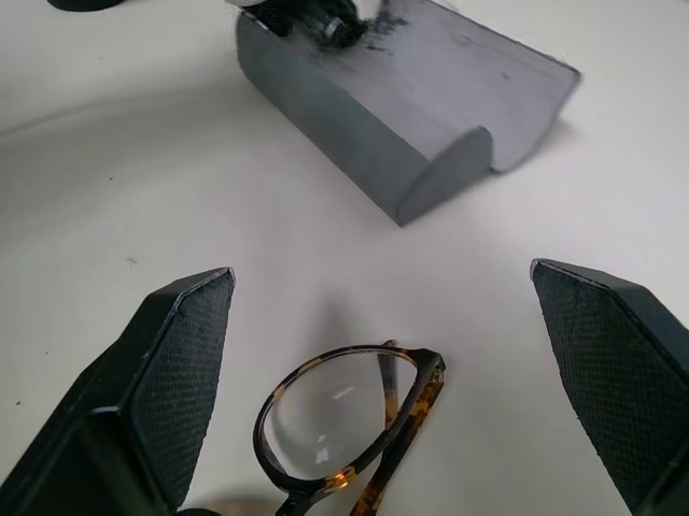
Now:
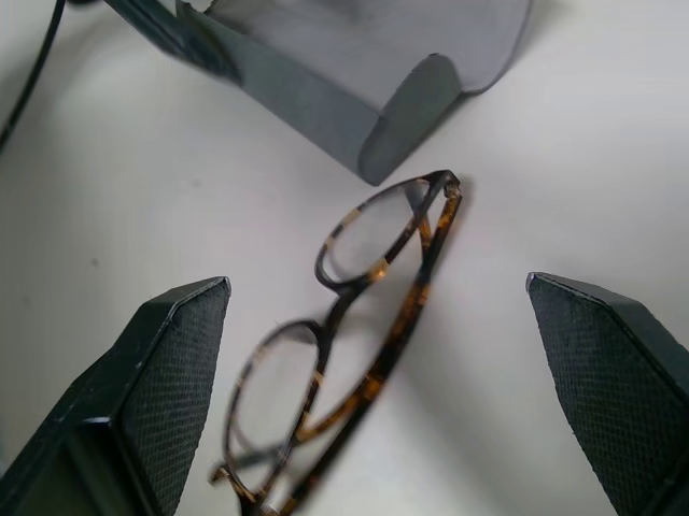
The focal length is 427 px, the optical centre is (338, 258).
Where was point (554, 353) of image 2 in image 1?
on the gripper
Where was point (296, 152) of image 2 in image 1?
[261, 257]
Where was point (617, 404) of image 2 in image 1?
on the gripper
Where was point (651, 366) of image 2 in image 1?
on the gripper
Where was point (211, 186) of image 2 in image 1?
[147, 264]
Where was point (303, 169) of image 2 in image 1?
[263, 280]
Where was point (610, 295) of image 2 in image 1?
on the gripper
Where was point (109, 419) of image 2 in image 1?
on the gripper
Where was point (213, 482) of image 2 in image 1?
out of view
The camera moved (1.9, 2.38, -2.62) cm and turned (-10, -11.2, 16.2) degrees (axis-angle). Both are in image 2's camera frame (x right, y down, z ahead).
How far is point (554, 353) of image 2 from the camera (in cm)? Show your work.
Same point in image 1: it moves with the camera, so can't triangulate
Depth by eye ≈ 9.1 cm
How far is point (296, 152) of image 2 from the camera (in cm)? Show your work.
Same point in image 1: (261, 257)
Lens distortion: small
With the camera's turn undone = (261, 257) rotated by (10, 11.2, -16.2) degrees = (336, 193)
Shift in y = 193 - 152 = 41 px
Pixels from centre = 193 - 258 = -65 px
Depth = (focal length * move down - pixels from centre * move ahead) / shift = (427 * 2.38 - (-65) * (-2.62)) / 41 = (1016.26 - 170.3) / 41 = 845.96 / 41 = 20.6 cm
